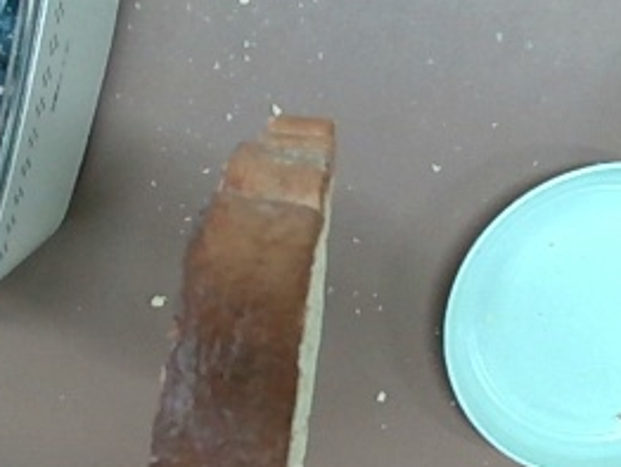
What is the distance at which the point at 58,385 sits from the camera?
568 millimetres

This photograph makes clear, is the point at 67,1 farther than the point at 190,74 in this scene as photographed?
No

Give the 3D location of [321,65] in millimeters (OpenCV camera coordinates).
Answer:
(5, -94, 531)

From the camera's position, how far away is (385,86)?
534 mm

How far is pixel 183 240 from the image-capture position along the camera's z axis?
0.550m

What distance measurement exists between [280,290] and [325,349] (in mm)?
449

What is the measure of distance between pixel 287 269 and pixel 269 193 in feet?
0.049

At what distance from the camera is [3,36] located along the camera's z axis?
0.345 meters

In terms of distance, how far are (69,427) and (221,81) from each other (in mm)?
237

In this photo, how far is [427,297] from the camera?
561 mm

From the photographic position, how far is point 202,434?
0.386ft

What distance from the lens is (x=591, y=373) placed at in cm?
56.8

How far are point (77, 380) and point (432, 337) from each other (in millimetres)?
224

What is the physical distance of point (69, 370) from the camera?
1.857 ft

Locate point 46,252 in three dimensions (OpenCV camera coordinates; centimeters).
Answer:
(-16.0, 1.2, 54.9)

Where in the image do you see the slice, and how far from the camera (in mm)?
[231, 406], 118 mm

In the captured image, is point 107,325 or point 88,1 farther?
point 107,325

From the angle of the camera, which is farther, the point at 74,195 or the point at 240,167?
the point at 74,195
